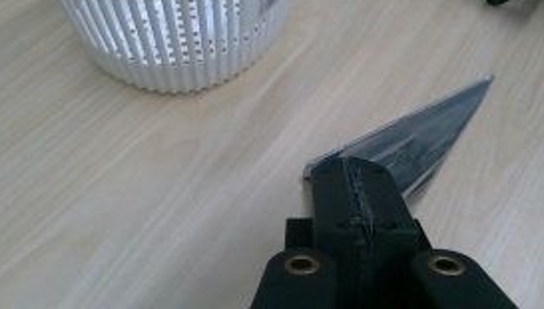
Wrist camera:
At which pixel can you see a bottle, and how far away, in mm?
I can't tell, because I don't see any bottle.

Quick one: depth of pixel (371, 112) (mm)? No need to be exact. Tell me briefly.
About 286 mm.

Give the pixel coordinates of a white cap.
I don't see a white cap.

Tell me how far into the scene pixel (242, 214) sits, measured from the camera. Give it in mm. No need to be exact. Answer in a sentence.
Its depth is about 247 mm.

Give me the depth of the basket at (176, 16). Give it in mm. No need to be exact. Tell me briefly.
Estimated at 225 mm.

